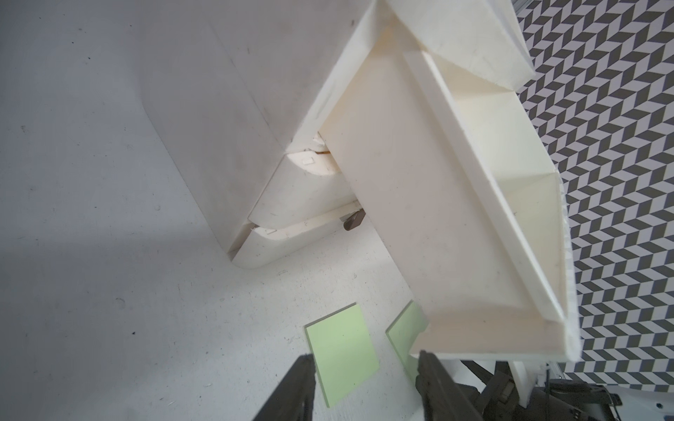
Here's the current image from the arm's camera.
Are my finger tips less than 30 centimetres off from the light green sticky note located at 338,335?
yes
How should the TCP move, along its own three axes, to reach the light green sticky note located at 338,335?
2.1 centimetres left, 14.8 centimetres down, 13.1 centimetres forward
